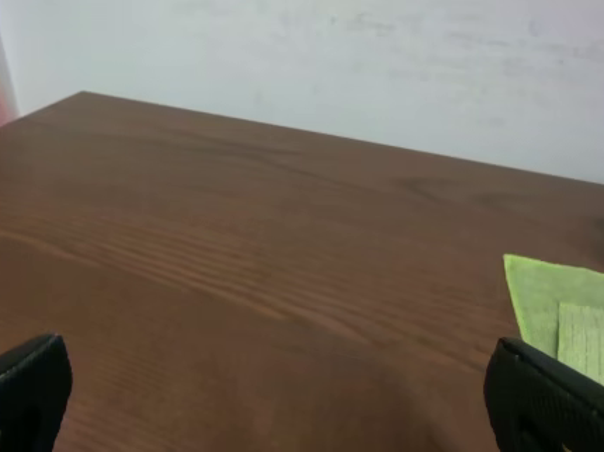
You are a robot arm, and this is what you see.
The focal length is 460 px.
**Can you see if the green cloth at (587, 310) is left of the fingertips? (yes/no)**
No.

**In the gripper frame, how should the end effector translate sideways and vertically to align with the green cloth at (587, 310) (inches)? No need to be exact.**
Move 10 inches to the right and 6 inches down.

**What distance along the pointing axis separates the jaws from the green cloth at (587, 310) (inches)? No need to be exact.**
8 inches in the pointing direction.

